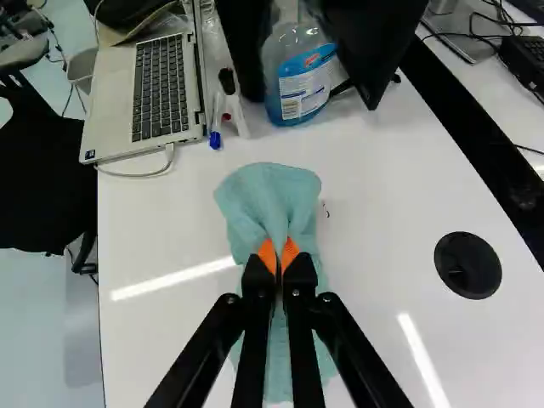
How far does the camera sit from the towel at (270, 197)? 19 cm
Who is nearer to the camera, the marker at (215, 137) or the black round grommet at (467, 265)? the black round grommet
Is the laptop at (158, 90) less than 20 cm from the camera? no
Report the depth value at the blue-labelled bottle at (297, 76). 27 cm
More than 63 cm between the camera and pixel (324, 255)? no
